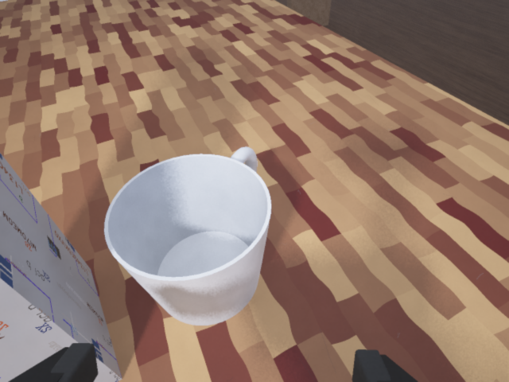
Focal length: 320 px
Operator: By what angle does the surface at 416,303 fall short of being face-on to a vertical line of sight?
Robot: 0°.
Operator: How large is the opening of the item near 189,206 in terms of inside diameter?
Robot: 89 millimetres.
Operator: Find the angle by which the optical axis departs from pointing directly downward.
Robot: 44°.
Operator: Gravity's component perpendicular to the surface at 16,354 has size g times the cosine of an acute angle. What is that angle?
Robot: 90°.
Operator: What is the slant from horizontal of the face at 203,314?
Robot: 83°.
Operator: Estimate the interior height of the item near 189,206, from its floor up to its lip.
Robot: 71 millimetres.
